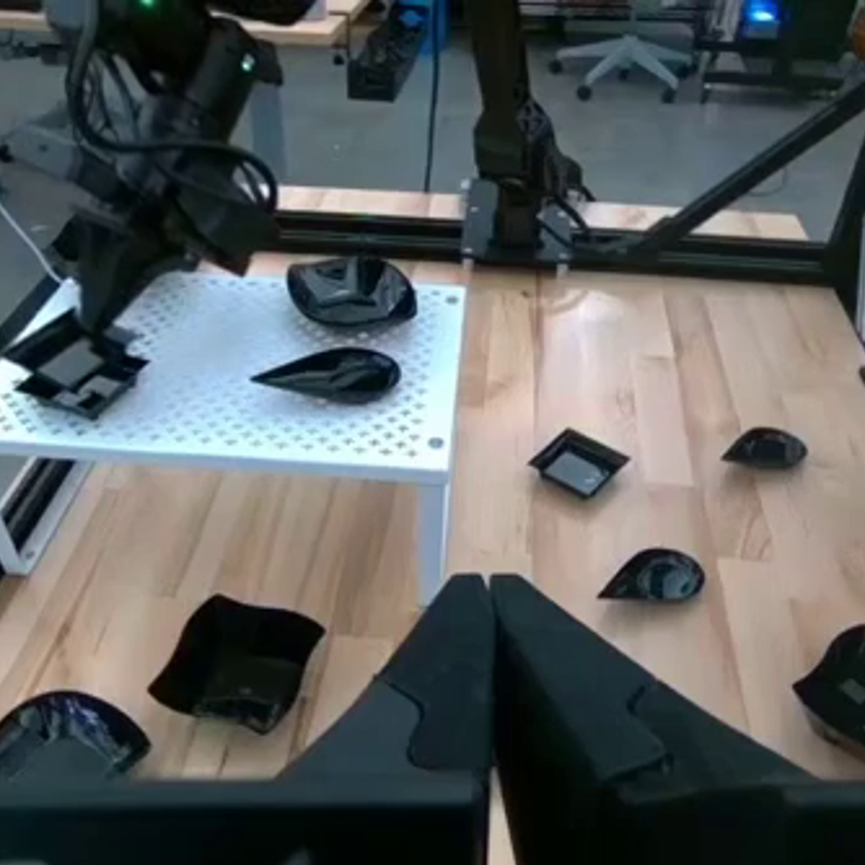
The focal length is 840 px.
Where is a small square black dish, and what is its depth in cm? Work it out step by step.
Position in the image: (578, 464)
Edges: (547, 448), (608, 478)
Size in the image = sqrt((608 - 547)**2 + (478 - 448)**2) = 68 px
Physical size ~ 5.6 cm
Distance from the camera = focal length * physical size / size in the image = 840 * 5.6 / 68 = 69.2 cm
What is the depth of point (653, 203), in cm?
290.3
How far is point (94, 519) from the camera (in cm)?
65.0
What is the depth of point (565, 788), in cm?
7.0
